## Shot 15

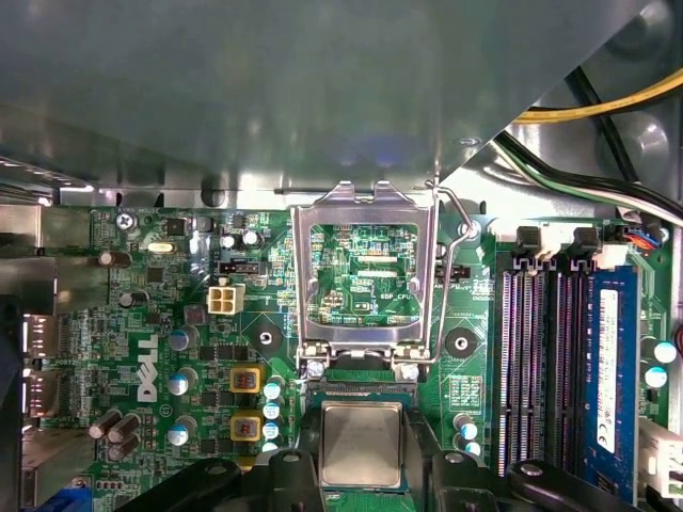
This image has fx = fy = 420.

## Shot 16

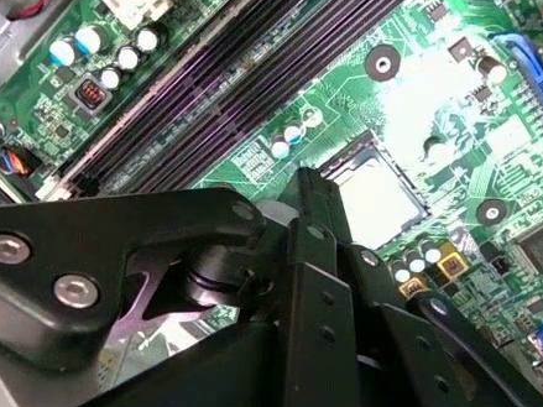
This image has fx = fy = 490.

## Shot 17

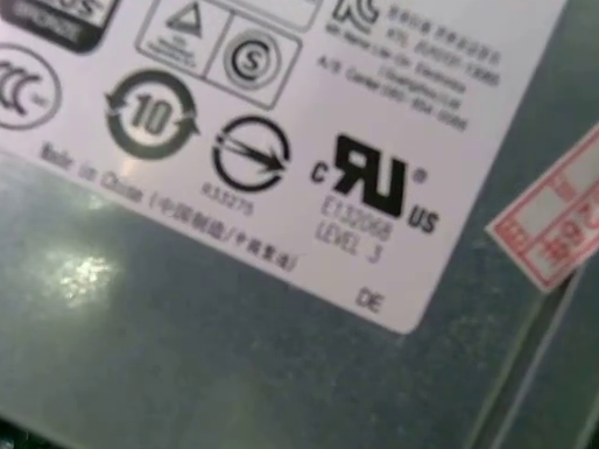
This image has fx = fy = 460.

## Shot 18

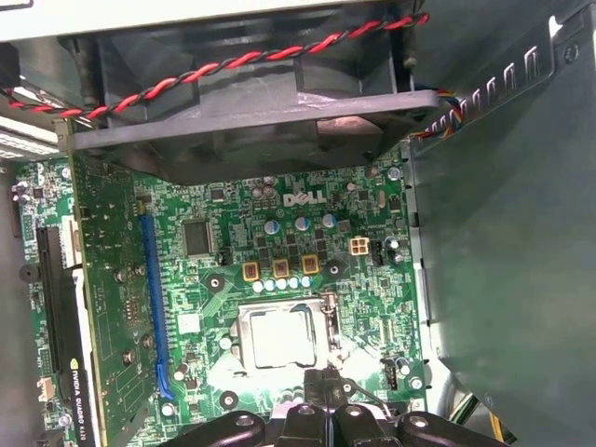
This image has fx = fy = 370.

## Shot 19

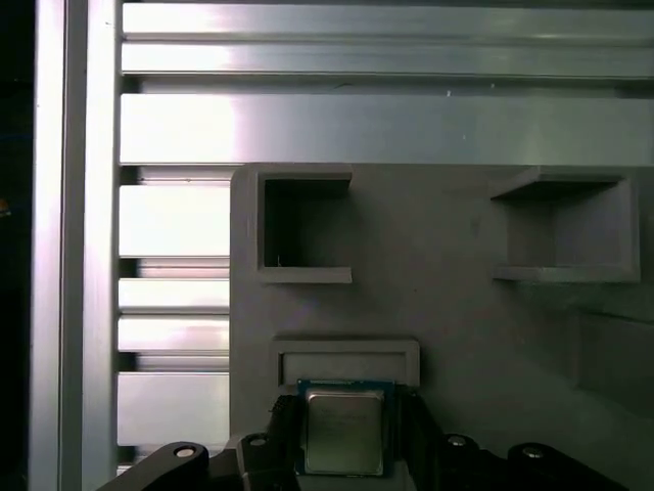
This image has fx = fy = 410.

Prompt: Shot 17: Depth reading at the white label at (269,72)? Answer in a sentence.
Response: The white label at (269,72) lies at roughly 0.035 m from the camera.

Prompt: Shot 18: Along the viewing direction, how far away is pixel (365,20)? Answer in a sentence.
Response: Relative to the camera, pixel (365,20) sits at a depth of 0.088 m.

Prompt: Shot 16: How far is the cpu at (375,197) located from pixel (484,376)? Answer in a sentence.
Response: The cpu at (375,197) and pixel (484,376) sit about 0.091 m from each other.

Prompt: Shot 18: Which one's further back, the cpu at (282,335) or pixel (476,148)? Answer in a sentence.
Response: Between pixel (476,148) and the cpu at (282,335), the one that lies farther from the camera is the cpu at (282,335).

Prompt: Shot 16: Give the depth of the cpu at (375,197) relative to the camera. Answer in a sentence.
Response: From where the picture was taken, the cpu at (375,197) is about 0.184 m away.

